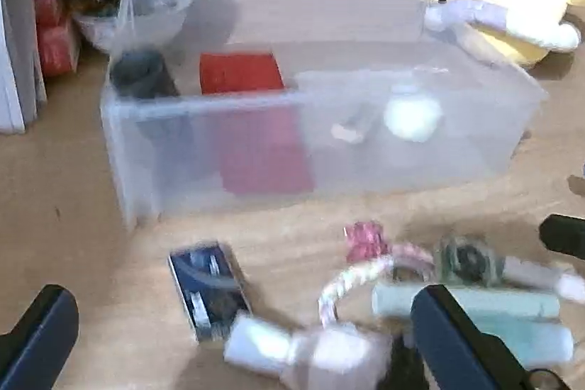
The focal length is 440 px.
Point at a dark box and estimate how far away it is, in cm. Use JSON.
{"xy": [210, 290], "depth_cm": 19.5}
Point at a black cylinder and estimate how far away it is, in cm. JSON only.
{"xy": [140, 74], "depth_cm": 18.0}
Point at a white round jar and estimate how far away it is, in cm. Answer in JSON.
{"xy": [413, 116], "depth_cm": 21.6}
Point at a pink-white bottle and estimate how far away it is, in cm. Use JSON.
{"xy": [317, 364], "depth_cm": 16.3}
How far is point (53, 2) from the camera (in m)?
0.29
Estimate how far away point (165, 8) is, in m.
0.31
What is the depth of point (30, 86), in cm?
29.4
